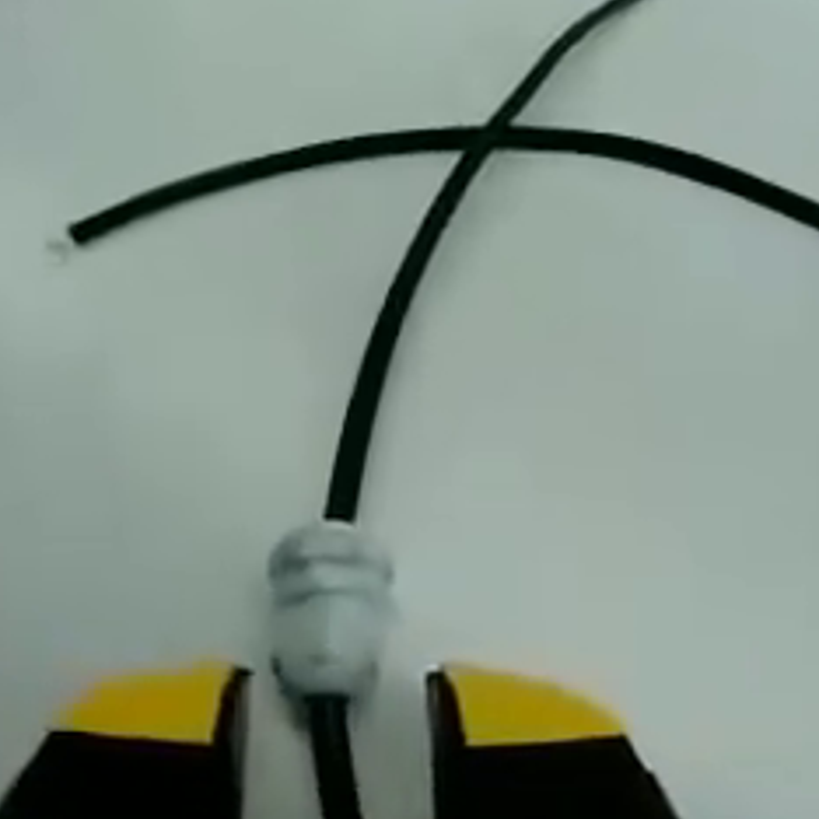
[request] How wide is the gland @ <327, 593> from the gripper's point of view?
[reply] 23 millimetres
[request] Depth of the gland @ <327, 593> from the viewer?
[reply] 127 millimetres
